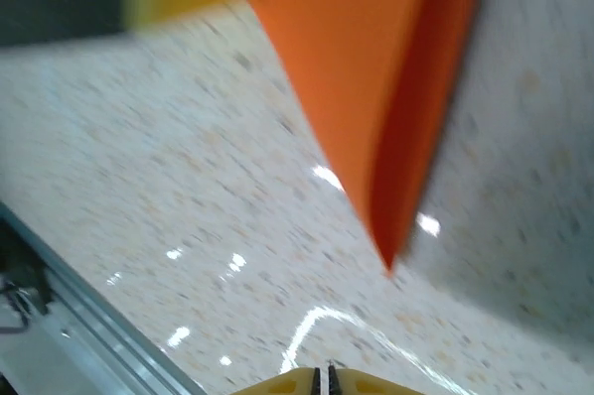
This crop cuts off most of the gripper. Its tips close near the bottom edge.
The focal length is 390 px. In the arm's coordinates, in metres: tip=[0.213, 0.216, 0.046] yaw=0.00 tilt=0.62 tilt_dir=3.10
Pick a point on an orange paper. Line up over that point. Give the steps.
Orange paper: at (370, 65)
Spot straight below the gripper: (396, 309)
Offset right in the image: about -0.008 m
Offset up in the image: about 0.070 m
Image right, in the arm's axes = (cos(yaw), sin(yaw)) = (cos(0.00), sin(0.00)) = (1.000, 0.000)
Image up, in the arm's axes = (-sin(yaw), cos(yaw)) = (0.000, 1.000)
Move = offset right * image right + offset up * image up = -0.008 * (1.000, 0.000) + 0.070 * (0.000, 1.000) = (-0.008, 0.070) m
Goal = tip + move = (0.213, 0.216) + (-0.008, 0.070) = (0.205, 0.286) m
Distance to move = sqrt((-0.008)^2 + 0.070^2) = 0.070 m
Already lined up (within 0.02 m)? 0.070 >= 0.02, so no
